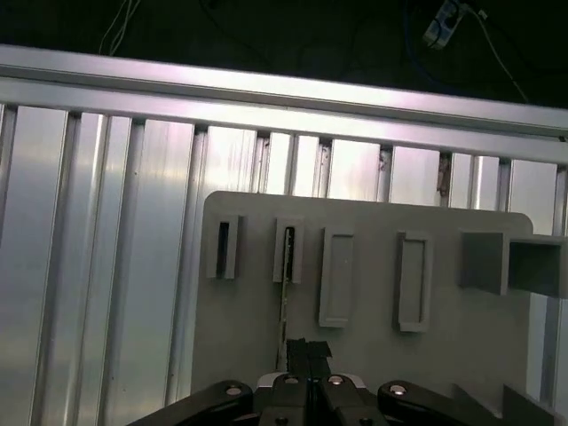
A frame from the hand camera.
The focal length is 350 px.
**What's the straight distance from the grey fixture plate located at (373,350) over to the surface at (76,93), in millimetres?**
245 millimetres

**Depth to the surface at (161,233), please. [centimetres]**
22.0 centimetres

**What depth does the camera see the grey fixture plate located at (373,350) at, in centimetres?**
21.4 centimetres

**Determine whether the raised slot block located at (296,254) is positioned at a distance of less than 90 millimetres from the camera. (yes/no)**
No

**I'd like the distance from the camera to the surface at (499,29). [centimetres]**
109.1 centimetres

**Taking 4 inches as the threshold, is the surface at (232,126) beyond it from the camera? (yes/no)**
Yes

